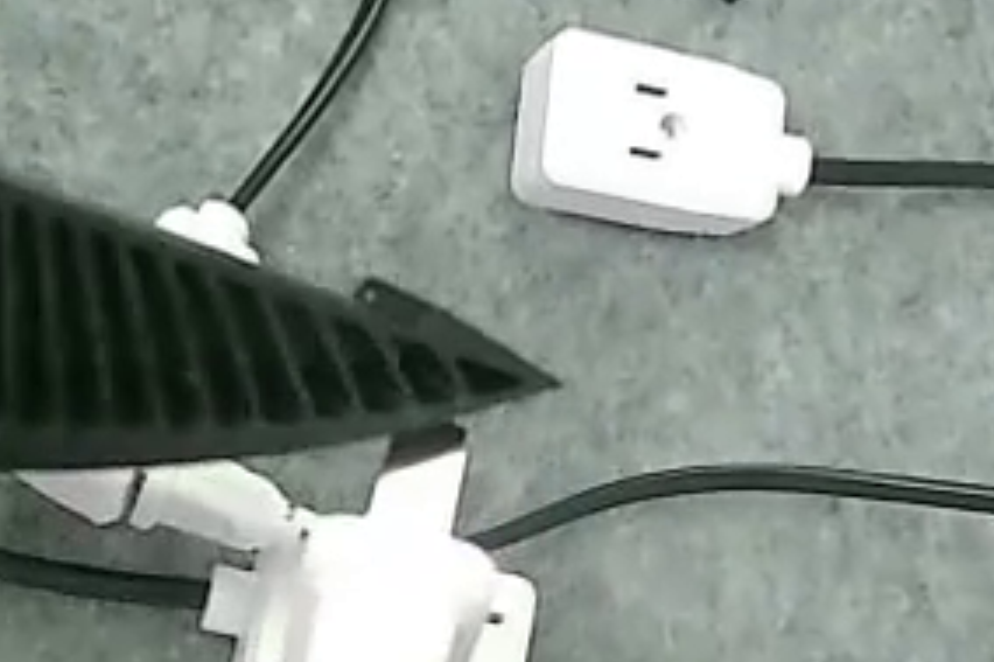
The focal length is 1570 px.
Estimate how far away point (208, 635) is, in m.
0.283
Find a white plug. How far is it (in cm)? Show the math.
Position in the image: (635, 134)
Endpoints: (520, 111), (809, 165)
Apparent span = sqrt((809 - 520)^2 + (165 - 111)^2) = 294 px
Actual span ≈ 5.9 cm
Depth = focal length * actual span / apparent span = 1570 * 5.9 / 294 = 31.5 cm
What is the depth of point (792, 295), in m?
0.327
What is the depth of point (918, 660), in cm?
32.8
